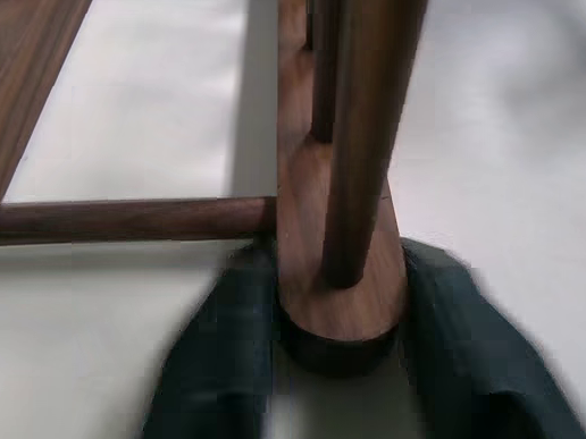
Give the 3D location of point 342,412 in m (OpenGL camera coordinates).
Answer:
(0.010, -0.037, -0.087)

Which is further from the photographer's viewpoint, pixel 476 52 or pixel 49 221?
pixel 476 52

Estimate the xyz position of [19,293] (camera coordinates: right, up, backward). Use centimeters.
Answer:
(-6.3, -1.7, -10.2)

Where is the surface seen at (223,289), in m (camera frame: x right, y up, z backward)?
(-0.012, -0.012, -0.074)

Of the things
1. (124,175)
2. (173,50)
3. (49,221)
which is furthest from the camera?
(173,50)

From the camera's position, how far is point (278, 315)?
0.083m

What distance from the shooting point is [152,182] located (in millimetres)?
121

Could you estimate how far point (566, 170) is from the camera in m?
0.124

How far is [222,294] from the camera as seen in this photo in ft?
0.239

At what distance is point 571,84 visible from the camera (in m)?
0.147

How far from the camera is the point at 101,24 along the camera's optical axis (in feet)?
0.550

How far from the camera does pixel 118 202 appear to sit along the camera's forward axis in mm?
99

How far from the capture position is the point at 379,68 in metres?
0.050

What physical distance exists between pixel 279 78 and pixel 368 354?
0.244ft

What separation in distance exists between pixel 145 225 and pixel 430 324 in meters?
0.061

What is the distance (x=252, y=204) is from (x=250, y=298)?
3.1 cm

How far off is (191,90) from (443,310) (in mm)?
109

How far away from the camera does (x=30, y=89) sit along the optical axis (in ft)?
0.435

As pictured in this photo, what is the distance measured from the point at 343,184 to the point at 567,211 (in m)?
0.083

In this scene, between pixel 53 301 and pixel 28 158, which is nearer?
pixel 53 301

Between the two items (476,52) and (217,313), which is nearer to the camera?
(217,313)

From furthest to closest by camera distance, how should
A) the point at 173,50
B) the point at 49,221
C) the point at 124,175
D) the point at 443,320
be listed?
the point at 173,50, the point at 124,175, the point at 49,221, the point at 443,320

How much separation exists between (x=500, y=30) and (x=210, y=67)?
10.8 cm
